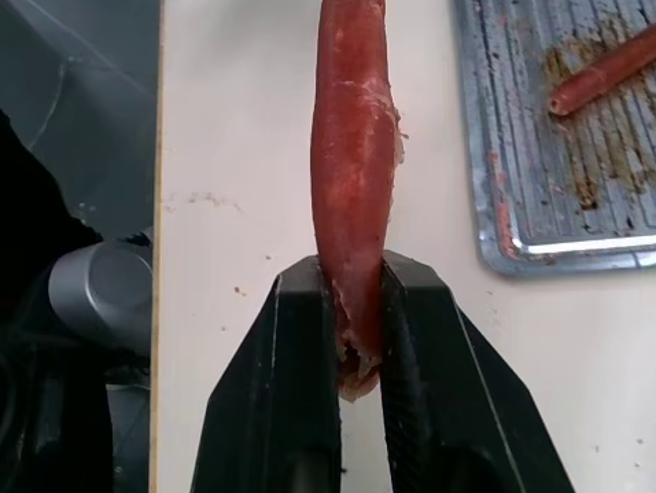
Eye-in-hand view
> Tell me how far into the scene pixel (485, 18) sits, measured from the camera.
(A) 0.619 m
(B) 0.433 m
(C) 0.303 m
(C) 0.303 m
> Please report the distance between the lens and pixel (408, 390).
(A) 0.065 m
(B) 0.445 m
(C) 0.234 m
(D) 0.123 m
(A) 0.065 m
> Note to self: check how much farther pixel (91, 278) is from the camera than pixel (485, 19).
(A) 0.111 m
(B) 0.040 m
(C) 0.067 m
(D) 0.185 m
(A) 0.111 m
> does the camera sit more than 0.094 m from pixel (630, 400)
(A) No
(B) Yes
(B) Yes
